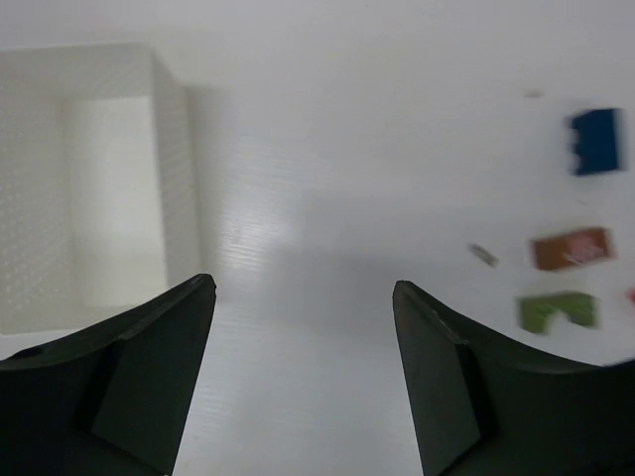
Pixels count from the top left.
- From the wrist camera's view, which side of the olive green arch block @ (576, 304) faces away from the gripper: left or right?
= right
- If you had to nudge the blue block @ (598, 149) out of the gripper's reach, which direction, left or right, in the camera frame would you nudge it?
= right
